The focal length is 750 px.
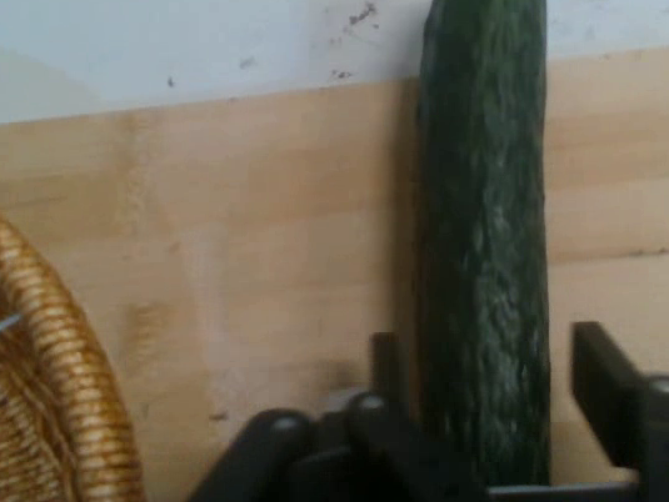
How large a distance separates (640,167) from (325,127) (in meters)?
0.104

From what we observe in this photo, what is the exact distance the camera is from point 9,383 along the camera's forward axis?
0.768ft

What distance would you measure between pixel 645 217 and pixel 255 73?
147 mm

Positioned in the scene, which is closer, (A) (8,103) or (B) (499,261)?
(B) (499,261)

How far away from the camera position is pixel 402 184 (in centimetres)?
24.8

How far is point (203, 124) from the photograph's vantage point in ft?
0.867

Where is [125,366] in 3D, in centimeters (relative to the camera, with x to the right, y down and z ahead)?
(-6.5, 3.6, 24.0)

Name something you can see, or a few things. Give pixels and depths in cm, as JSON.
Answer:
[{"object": "wooden cutting board", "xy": [261, 219], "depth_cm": 25.1}, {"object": "long dark green cucumber", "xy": [487, 192], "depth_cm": 20.6}, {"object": "wicker basket", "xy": [36, 355], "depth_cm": 16.5}]

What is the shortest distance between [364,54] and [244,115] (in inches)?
2.06

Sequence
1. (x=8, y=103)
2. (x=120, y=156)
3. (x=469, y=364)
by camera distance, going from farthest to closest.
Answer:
(x=8, y=103) > (x=120, y=156) > (x=469, y=364)

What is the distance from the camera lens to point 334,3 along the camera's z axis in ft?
0.948

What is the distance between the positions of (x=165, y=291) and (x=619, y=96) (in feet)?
0.532

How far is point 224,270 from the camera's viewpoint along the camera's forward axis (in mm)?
247

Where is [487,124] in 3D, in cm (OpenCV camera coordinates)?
(4.3, -3.6, 21.1)

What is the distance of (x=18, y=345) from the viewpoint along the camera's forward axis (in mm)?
232

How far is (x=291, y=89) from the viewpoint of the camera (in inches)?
10.99

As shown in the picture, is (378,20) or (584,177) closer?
(584,177)

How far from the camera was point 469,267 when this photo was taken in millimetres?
202
